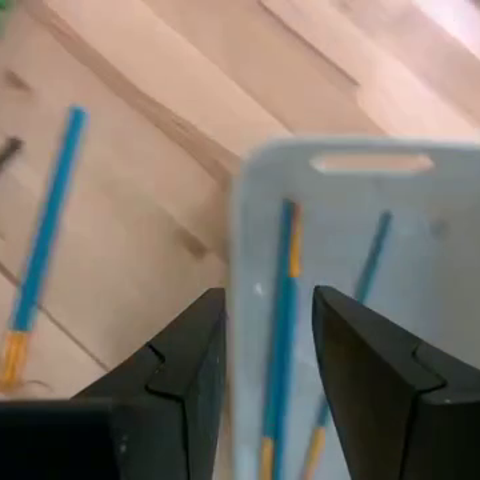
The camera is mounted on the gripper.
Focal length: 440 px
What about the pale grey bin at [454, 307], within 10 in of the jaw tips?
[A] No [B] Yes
B
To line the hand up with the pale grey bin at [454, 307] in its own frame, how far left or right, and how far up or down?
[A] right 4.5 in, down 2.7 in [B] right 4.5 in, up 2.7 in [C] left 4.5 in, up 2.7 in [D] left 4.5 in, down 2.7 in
A
